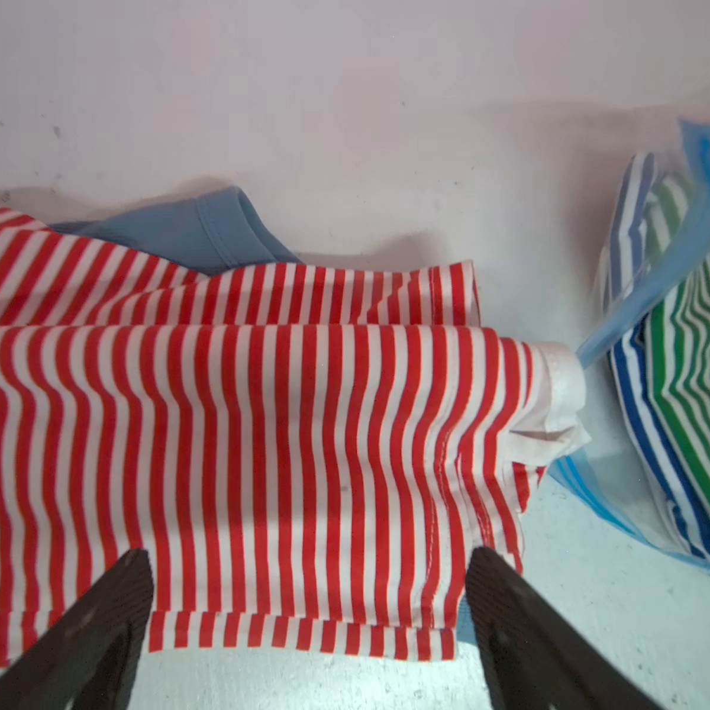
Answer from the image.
On the screen, which way vertically is the cloth at (207, 232) from the fabric at (18, 403)? Up or down? up
Which way must the cloth at (207, 232) move to reach the fabric at (18, 403), left or right? left
Would the fingertips end up short of the fabric at (18, 403) if the gripper moved forward exactly 4.2 centimeters? Yes.
Hey, if I nudge the gripper 5 centimeters forward, are the fingertips going to end up short of the cloth at (207, 232)? Yes.
